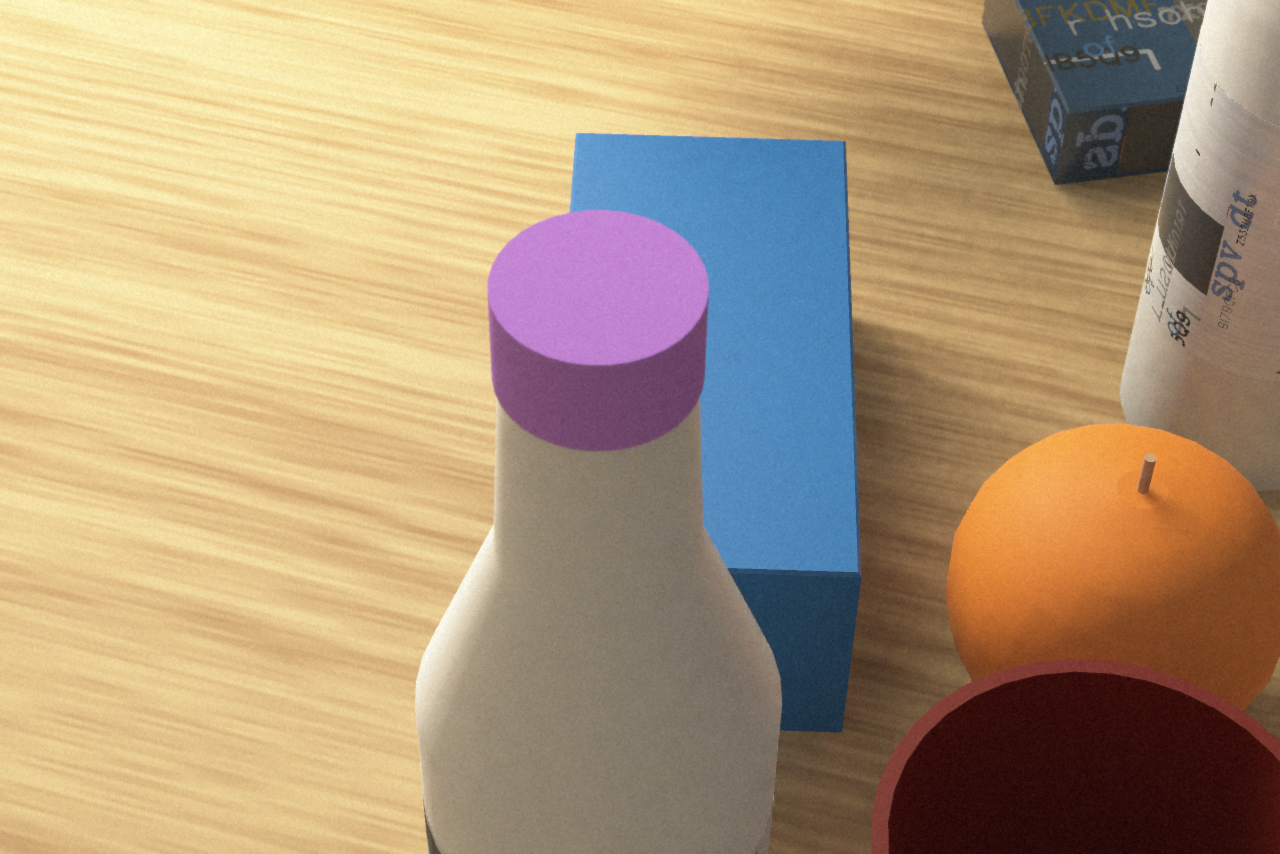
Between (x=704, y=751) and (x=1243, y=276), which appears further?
(x=1243, y=276)

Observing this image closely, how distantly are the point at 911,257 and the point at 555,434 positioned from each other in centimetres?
35.1

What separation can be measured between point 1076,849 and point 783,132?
277 mm

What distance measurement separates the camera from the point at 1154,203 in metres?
0.685

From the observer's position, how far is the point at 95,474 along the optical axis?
613 mm

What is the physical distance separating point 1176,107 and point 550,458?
15.16 inches

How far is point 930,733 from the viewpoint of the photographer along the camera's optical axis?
0.449 meters

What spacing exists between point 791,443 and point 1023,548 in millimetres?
58

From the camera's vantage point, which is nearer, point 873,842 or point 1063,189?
point 873,842

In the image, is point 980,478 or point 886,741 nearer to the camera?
point 886,741

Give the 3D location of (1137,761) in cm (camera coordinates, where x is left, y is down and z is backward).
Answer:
(-9.5, 6.4, -47.0)

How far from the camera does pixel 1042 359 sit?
2.113 feet

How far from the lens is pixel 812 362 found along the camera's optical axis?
56.1cm

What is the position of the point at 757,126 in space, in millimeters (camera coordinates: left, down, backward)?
(-34, -87, -705)

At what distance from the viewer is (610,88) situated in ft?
2.349

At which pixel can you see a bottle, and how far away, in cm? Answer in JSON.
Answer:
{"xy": [598, 578], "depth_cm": 35.3}

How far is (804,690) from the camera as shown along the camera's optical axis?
550mm

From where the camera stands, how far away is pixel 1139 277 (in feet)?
2.182
